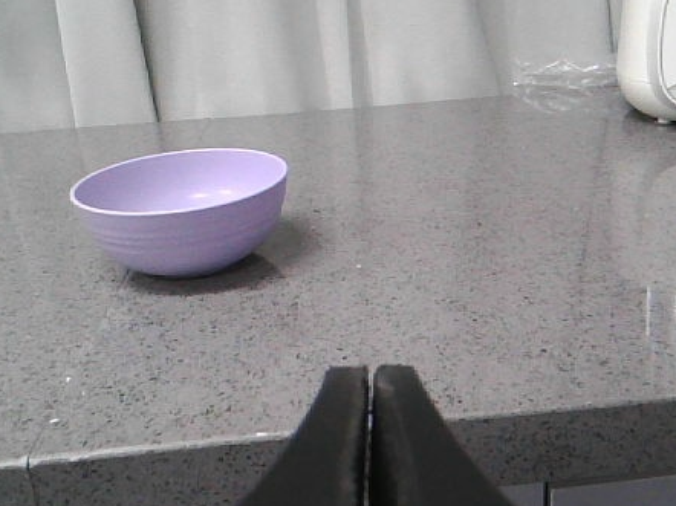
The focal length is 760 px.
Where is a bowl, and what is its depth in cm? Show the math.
Pixel: (184, 211)
Endpoints: (80, 212), (280, 212)
Apparent span = 280 - 80 = 200 px
True span: about 11.5 cm
Distance from the camera = focal length * true span / apparent span = 760 * 11.5 / 200 = 43.7 cm
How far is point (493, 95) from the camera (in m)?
0.94
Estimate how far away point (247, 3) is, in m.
0.88
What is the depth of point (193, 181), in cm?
54.0
